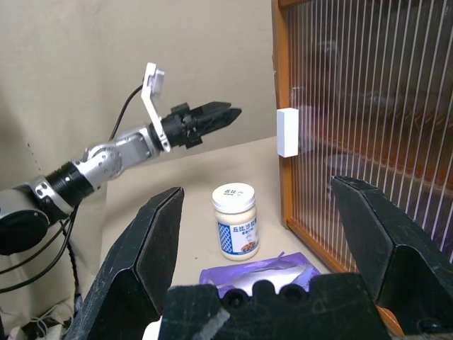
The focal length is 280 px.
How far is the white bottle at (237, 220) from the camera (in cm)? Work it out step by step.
Physical size ≈ 4.7 cm
Edges: (217, 223), (255, 219)
Size in pixels = sqrt((255 - 217)^2 + (223 - 219)^2) = 38 px
Depth = focal length * physical size / size in pixels = 280 * 4.7 / 38 = 34.6 cm
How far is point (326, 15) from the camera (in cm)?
23.0
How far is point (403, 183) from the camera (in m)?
0.202
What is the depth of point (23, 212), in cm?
31.1
